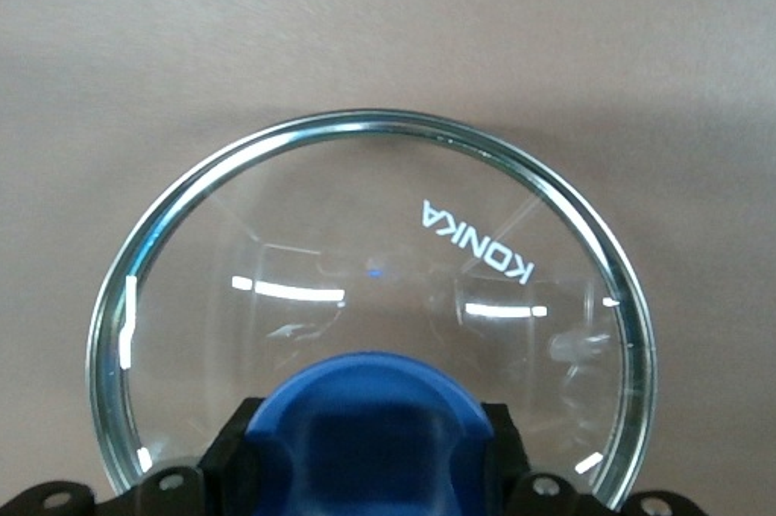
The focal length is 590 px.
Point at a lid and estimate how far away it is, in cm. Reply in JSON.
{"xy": [334, 234], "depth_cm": 21.4}
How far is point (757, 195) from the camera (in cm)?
23.2
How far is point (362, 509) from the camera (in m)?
0.135
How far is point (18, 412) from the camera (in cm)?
26.9
